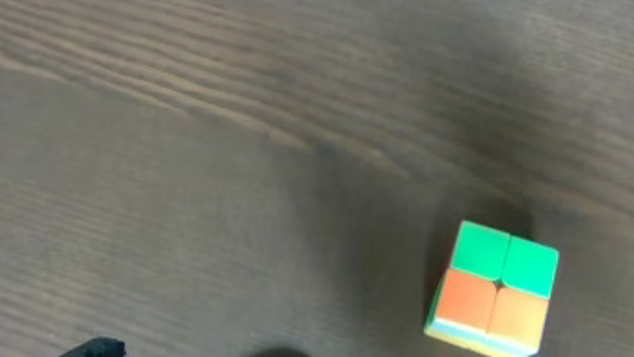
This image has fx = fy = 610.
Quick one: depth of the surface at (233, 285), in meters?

0.332 meters.

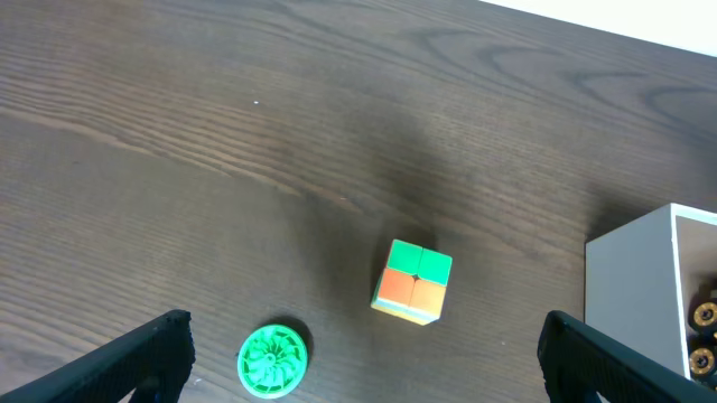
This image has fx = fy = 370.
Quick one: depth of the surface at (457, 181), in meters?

0.373 meters.

